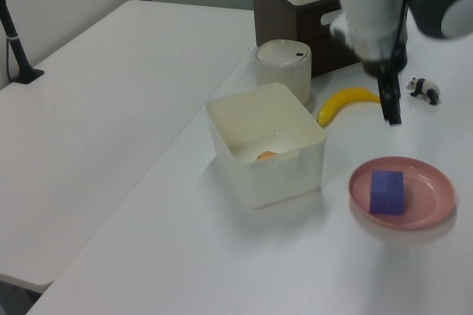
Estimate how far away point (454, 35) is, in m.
0.691
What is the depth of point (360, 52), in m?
0.827
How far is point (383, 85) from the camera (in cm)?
87.6
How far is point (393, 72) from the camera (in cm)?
85.4
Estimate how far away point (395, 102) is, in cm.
86.1
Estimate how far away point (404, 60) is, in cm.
85.5
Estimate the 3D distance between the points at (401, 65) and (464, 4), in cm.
20.4
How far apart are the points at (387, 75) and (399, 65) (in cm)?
2.5
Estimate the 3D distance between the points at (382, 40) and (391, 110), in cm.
13.8
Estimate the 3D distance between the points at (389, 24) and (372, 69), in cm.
10.0
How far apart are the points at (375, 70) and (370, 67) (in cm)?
1.0
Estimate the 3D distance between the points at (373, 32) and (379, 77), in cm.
10.9
